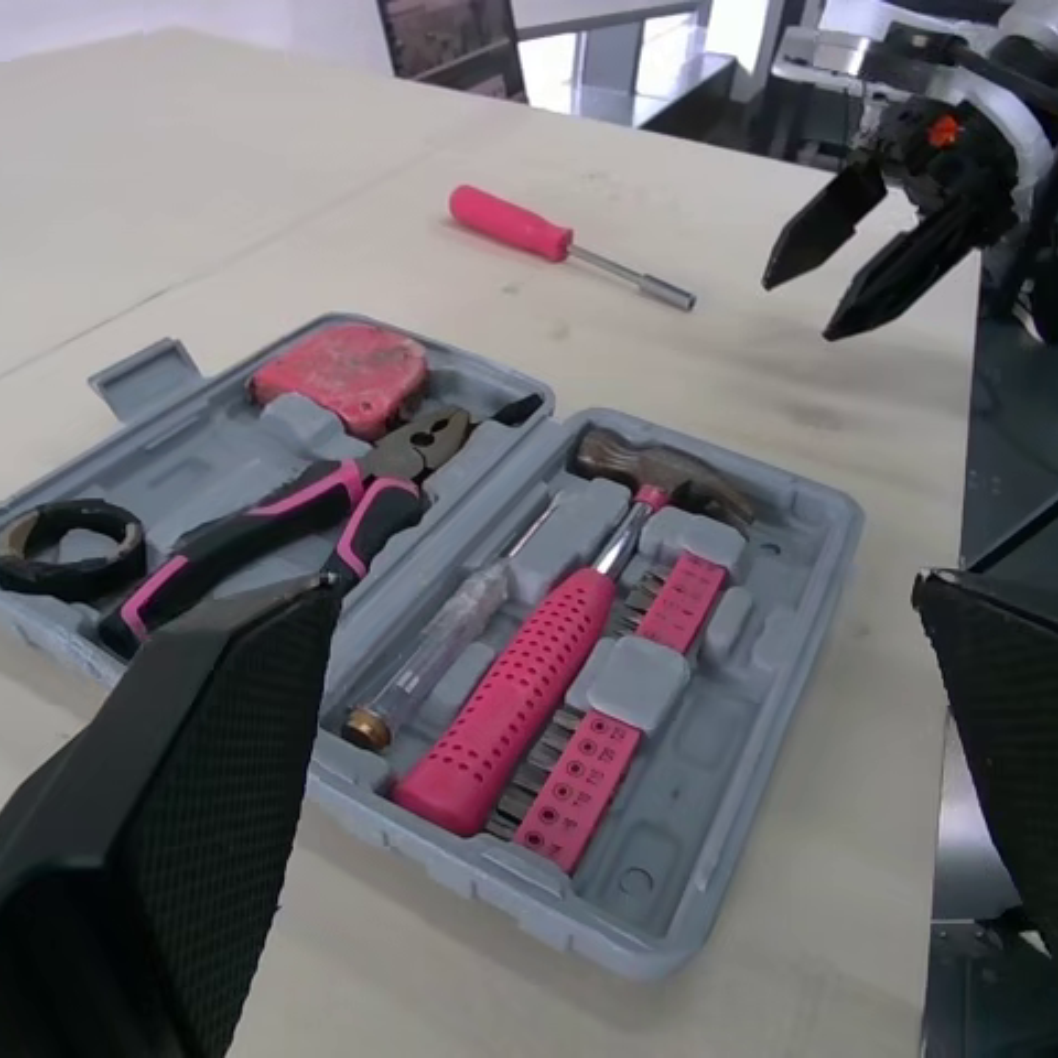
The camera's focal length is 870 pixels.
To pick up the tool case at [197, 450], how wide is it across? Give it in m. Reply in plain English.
The span of the tool case at [197, 450] from edge to edge is 0.128 m.

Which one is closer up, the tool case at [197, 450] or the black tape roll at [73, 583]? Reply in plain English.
Out of the tool case at [197, 450] and the black tape roll at [73, 583], closest to the camera is the black tape roll.

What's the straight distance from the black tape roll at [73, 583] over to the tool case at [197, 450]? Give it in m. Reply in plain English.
The Euclidean distance from the black tape roll at [73, 583] to the tool case at [197, 450] measures 0.077 m.

